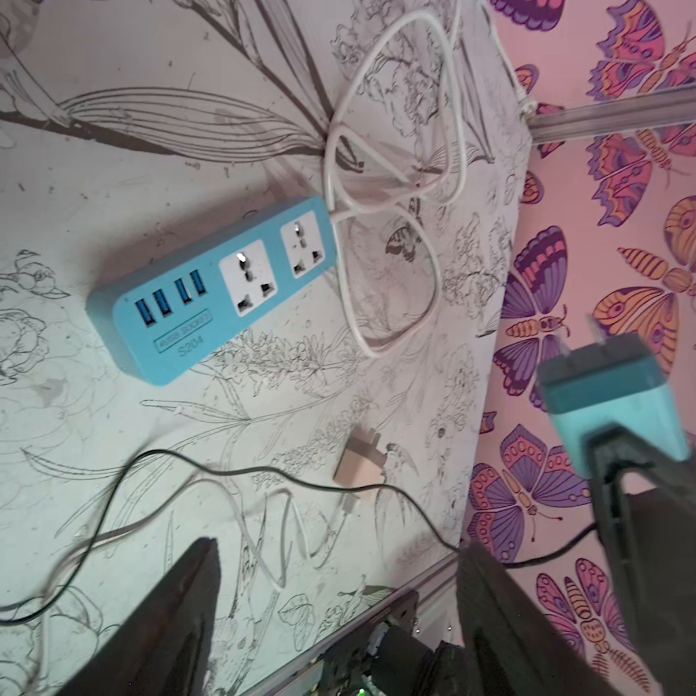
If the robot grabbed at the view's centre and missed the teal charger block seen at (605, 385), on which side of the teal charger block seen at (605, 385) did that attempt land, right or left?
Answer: left
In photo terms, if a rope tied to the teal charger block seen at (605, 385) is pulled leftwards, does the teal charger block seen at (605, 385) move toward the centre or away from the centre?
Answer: toward the centre
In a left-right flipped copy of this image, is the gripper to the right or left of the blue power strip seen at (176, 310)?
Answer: left
